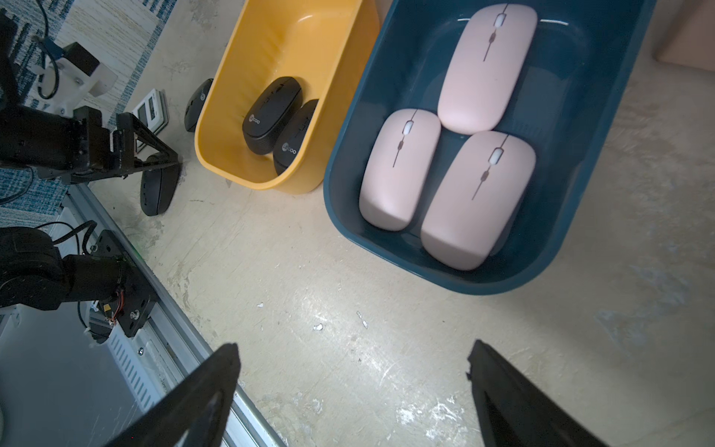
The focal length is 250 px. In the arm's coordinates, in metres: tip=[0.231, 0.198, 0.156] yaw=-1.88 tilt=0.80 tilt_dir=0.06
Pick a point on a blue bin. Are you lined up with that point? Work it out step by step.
Blue bin: at (499, 287)
Spot straight below the gripper: (410, 326)
Gap right in the image: about 0.063 m
Gap up in the image: about 0.029 m
Image right, in the arm's axes = (cos(yaw), sin(yaw)) = (cos(-1.88), sin(-1.88)) = (-0.304, -0.953)
Image up, in the arm's axes = (-sin(yaw), cos(yaw)) = (0.953, -0.304)
Move = gap right * image right + gap up * image up = 0.063 * (-0.304, -0.953) + 0.029 * (0.953, -0.304) = (0.008, -0.069) m
Goal = tip + move = (0.231, 0.198) + (0.008, -0.069) = (0.239, 0.129) m
Distance to move = sqrt(0.008^2 + (-0.069)^2) = 0.069 m
Lined up (within 0.02 m)? 0.069 >= 0.02, so no
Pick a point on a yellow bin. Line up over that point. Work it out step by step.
Yellow bin: at (279, 47)
Spot straight below the gripper: (410, 326)
Gap right in the image: about -0.154 m
Gap up in the image: about 0.327 m
Image right, in the arm's axes = (cos(yaw), sin(yaw)) = (cos(-1.88), sin(-1.88)) = (-0.304, -0.953)
Image up, in the arm's axes = (-sin(yaw), cos(yaw)) = (0.953, -0.304)
Move = gap right * image right + gap up * image up = -0.154 * (-0.304, -0.953) + 0.327 * (0.953, -0.304) = (0.358, 0.047) m
Goal = tip + move = (0.231, 0.198) + (0.358, 0.047) = (0.589, 0.245) m
Distance to move = sqrt(0.358^2 + 0.047^2) = 0.361 m
Lined up to begin with (within 0.02 m)? 0.361 >= 0.02, so no
